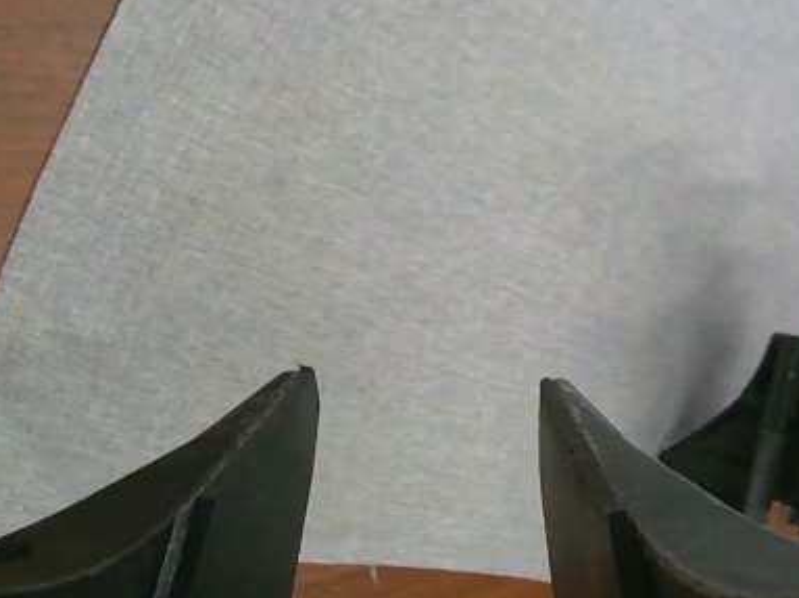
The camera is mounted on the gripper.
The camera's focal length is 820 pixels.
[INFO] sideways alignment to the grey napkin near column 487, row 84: Right 0.7 inches.
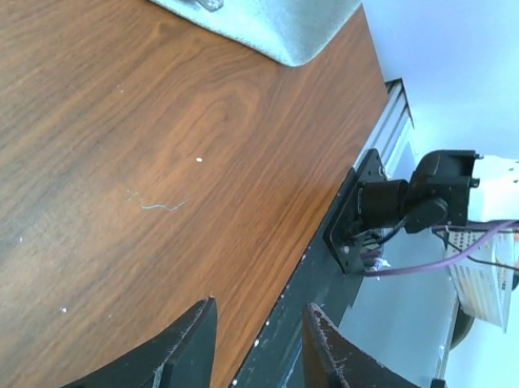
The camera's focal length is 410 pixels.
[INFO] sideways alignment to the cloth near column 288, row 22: Right 0.7 inches.
